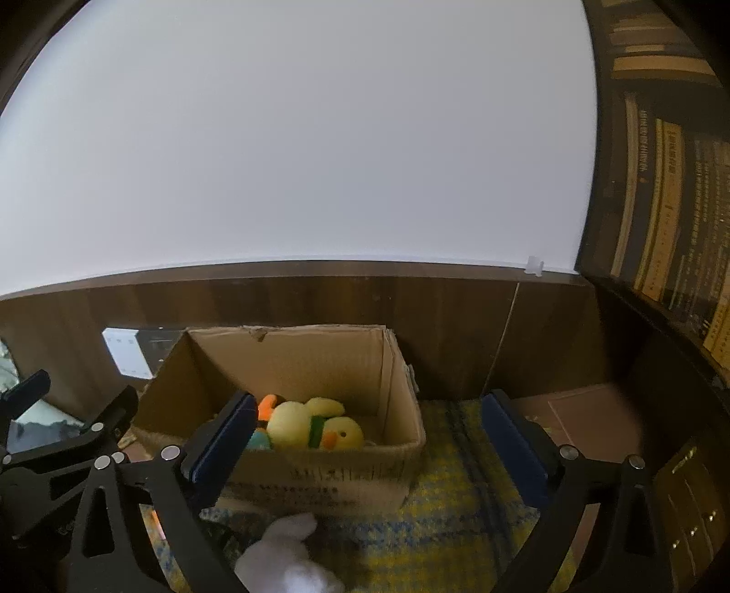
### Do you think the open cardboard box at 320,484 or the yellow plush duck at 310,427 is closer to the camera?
The open cardboard box.

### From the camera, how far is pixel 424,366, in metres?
Around 0.354 m.

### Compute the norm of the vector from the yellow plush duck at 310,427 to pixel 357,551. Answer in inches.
Around 5.8 in.

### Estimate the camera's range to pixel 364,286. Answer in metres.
Around 0.293 m.

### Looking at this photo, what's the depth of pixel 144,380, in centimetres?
Around 34.6 cm.

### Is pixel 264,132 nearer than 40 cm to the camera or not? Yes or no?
Yes.

